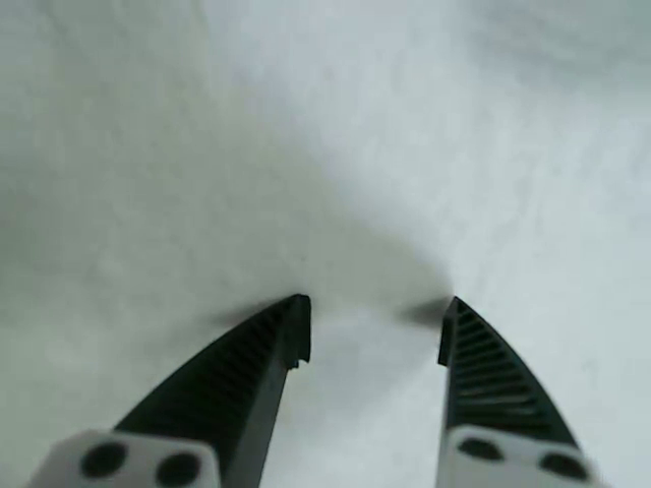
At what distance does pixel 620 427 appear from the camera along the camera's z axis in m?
0.14

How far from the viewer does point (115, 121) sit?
0.10 m

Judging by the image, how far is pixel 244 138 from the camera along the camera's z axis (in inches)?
4.25

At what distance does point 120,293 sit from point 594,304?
0.410ft

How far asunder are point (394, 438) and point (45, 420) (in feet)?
0.31

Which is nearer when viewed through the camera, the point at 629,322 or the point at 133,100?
the point at 133,100

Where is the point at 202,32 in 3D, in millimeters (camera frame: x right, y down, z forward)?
(-29, -47, 102)

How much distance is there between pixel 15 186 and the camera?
10.6 centimetres

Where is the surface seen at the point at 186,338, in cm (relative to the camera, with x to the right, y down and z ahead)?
(-3.9, 2.4, 11.9)

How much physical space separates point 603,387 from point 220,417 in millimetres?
110

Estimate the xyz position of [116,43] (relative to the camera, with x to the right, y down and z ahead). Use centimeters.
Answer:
(-4.8, -4.4, 10.1)

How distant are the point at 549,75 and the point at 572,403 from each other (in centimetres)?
9.1

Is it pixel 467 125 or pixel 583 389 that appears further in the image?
pixel 583 389

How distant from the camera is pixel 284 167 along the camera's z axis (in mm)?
110

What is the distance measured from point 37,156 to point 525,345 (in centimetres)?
13.2

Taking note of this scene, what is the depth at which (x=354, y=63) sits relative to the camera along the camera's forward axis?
10.6 centimetres

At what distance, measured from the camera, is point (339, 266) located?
0.386 feet

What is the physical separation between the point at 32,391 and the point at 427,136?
4.73 inches

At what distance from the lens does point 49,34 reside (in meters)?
0.10

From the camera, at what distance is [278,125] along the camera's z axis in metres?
0.11
